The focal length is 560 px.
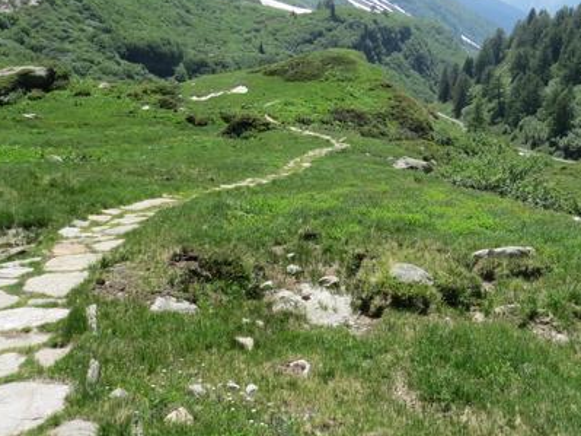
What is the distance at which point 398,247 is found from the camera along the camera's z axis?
14.5m

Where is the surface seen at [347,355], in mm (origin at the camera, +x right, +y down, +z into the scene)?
(984, 2350, 9593)

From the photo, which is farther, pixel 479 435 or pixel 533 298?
pixel 533 298

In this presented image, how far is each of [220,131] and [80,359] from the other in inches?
1610

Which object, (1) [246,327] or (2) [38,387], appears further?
(1) [246,327]

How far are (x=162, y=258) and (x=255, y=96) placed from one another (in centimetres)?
5968

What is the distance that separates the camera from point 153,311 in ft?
34.9

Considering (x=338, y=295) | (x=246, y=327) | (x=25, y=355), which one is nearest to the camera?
(x=25, y=355)

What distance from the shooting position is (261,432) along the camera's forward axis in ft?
22.4

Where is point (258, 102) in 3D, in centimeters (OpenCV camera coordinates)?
(-371, -1365, 6686)

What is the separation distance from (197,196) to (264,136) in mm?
24555

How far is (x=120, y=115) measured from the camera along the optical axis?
50.4 meters

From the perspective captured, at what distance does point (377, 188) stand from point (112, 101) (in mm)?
37749

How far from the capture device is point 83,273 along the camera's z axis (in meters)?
12.5

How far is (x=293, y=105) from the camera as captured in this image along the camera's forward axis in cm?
6422

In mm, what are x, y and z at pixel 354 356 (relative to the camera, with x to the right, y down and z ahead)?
(1104, 2365, 9544)

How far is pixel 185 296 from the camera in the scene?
38.4ft

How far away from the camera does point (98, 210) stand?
19162 mm

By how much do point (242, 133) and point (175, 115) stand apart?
925 centimetres

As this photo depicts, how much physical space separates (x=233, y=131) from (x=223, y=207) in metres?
29.4

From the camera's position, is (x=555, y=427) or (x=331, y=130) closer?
(x=555, y=427)

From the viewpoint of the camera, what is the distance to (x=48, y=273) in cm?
1258

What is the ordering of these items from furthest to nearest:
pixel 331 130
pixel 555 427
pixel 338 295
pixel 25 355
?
pixel 331 130 > pixel 338 295 > pixel 25 355 > pixel 555 427
